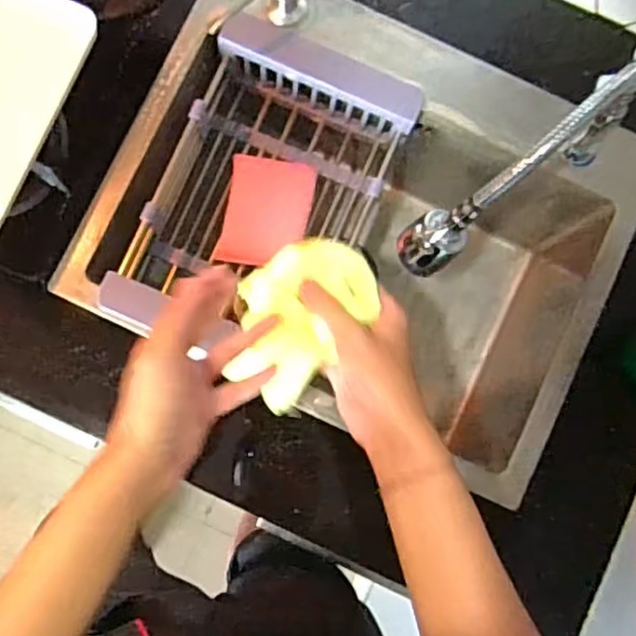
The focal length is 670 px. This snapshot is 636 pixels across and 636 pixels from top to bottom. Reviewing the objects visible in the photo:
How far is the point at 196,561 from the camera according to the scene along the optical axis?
1.170 meters

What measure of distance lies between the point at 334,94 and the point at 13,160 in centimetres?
32.3

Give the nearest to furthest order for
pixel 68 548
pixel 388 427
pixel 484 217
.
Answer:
1. pixel 68 548
2. pixel 388 427
3. pixel 484 217

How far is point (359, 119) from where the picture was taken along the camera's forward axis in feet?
2.359

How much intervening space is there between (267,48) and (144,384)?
0.424 meters

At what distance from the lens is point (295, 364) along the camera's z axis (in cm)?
51.2

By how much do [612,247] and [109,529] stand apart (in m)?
0.533

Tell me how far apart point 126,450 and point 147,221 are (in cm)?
30.0

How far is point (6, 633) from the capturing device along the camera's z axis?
35.4 cm

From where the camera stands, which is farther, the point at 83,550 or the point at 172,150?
the point at 172,150

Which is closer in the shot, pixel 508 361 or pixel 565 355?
pixel 565 355

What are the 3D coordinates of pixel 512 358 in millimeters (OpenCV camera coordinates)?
(237, 52, 832)

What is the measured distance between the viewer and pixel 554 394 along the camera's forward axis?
644 mm

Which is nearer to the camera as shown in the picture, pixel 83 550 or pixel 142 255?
pixel 83 550

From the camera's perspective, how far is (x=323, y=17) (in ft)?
2.240

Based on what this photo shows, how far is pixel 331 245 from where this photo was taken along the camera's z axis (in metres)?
0.520

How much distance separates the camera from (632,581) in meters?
0.580

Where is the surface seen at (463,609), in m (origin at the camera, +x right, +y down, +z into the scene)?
(0.092, 0.186, 0.422)

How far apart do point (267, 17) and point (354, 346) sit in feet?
1.227

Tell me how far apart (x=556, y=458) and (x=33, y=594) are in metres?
0.531

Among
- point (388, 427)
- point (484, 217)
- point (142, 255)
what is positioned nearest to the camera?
point (388, 427)

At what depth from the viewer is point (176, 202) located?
2.279 ft

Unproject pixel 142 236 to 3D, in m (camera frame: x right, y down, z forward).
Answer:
(-0.171, -0.077, 0.641)
